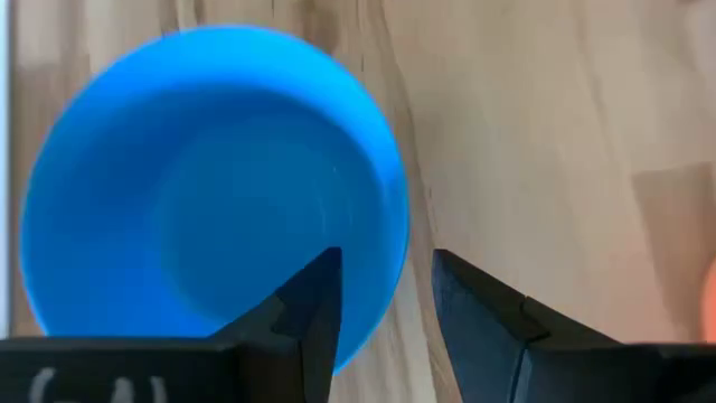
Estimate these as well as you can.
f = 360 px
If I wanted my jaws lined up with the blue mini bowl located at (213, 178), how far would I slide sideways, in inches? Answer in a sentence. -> The side offset from the fingertips to the blue mini bowl located at (213, 178) works out to 2.7 in left.
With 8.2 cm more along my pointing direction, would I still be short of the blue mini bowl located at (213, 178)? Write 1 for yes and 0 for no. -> 0
